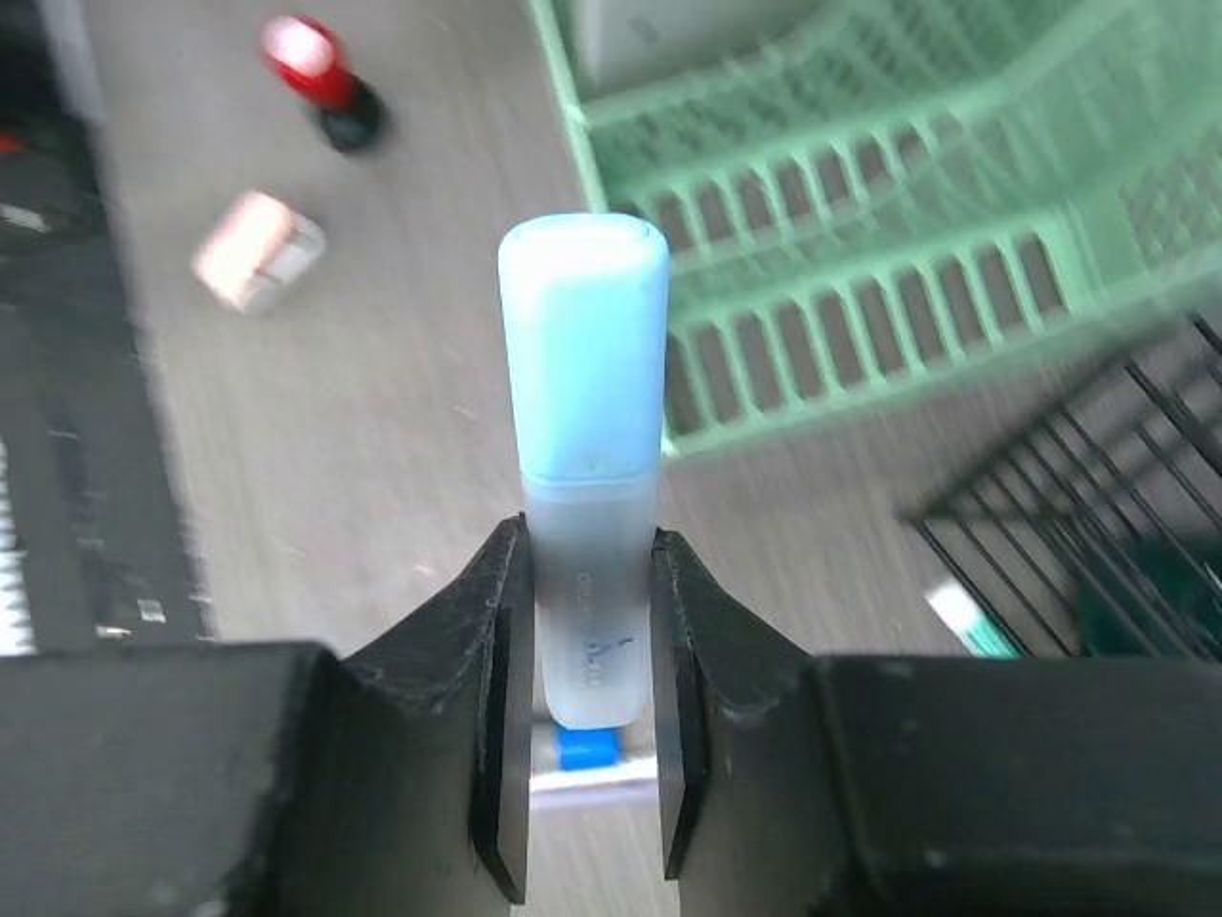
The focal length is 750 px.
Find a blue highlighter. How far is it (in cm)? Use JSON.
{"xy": [583, 276], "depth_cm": 10.0}
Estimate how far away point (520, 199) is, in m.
0.43
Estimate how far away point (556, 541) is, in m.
0.13
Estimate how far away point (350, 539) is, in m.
0.42
